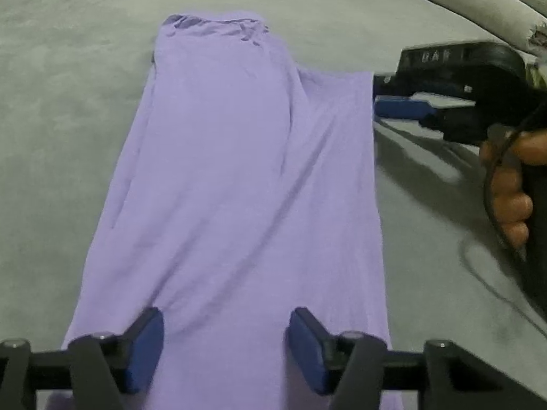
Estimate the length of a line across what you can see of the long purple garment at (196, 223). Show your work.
Physical size ≈ 15.1 cm
Edge pixels: (97, 229), (377, 214)
Size in pixels = √((377 − 97)² + (229 − 214)²) = 280 px
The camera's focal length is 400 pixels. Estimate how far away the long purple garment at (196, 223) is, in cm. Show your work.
Depth = focal length × physical size ÷ size in pixels = 400 × 15.1 ÷ 280 = 21.6 cm
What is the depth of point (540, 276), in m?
0.186
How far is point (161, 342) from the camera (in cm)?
14.5
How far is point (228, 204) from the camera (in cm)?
21.5
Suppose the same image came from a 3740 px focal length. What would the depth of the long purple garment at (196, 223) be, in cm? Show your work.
Depth = focal length × physical size ÷ size in pixels = 3740 × 15.1 ÷ 280 = 201.7 cm
